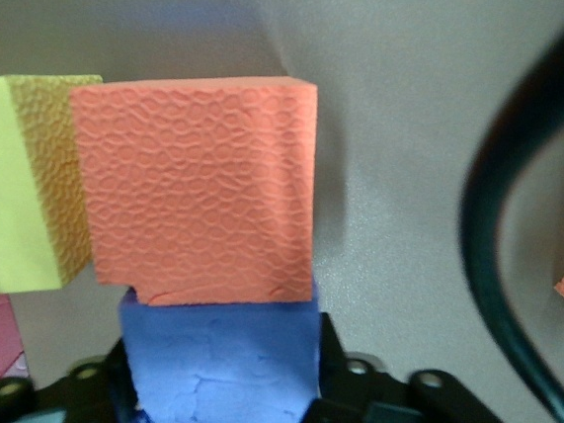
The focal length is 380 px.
* **fingertips → the light blue block located at (210, 363) (centimeters):** 5
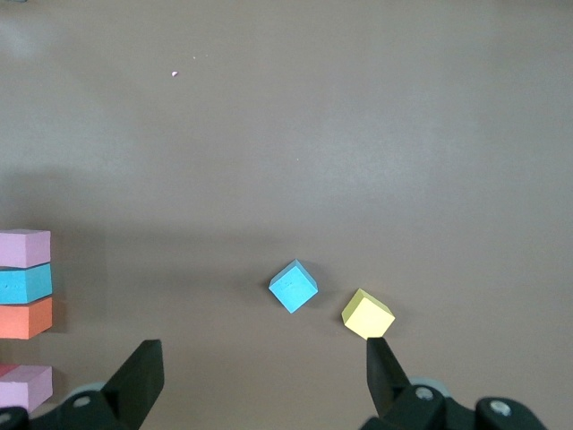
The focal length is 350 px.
* **fingertips → the light blue block located at (293, 286) (centimeters):** 43
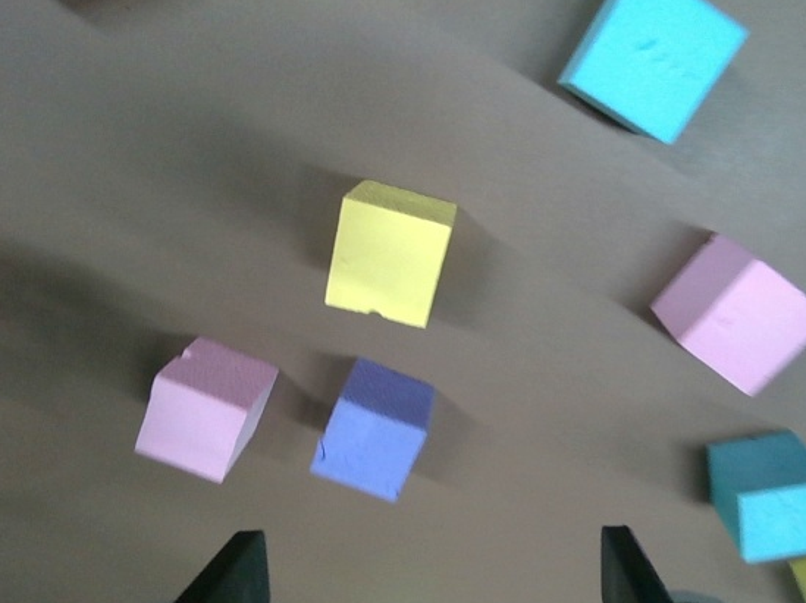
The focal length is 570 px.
* **fingertips → the pale pink block located at (210, 395) (centimeters):** 24
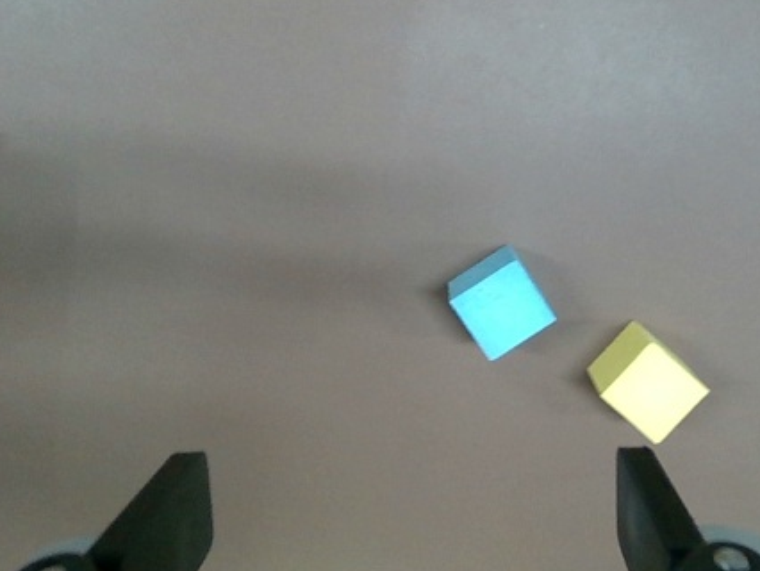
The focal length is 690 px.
* **fingertips → the light blue block located at (498, 300) (centimeters):** 37
